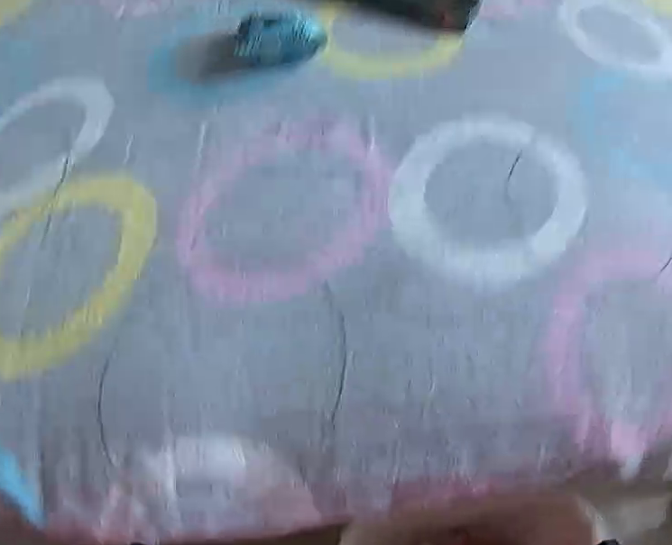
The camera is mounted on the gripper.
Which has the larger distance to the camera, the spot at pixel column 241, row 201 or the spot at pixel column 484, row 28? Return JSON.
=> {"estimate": "spot at pixel column 484, row 28"}
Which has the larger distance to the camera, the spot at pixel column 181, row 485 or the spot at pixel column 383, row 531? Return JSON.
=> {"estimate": "spot at pixel column 383, row 531"}
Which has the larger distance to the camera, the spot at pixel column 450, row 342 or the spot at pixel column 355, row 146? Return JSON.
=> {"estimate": "spot at pixel column 355, row 146"}
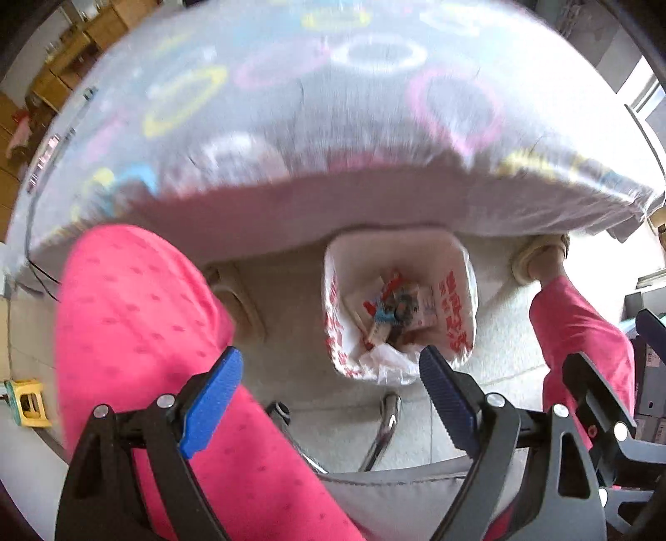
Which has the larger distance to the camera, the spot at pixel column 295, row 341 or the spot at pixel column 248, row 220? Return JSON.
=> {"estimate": "spot at pixel column 295, row 341"}
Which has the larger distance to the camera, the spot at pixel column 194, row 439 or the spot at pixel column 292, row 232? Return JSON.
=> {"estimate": "spot at pixel column 292, row 232"}
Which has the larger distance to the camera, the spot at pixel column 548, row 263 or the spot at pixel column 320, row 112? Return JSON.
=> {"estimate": "spot at pixel column 548, row 263"}
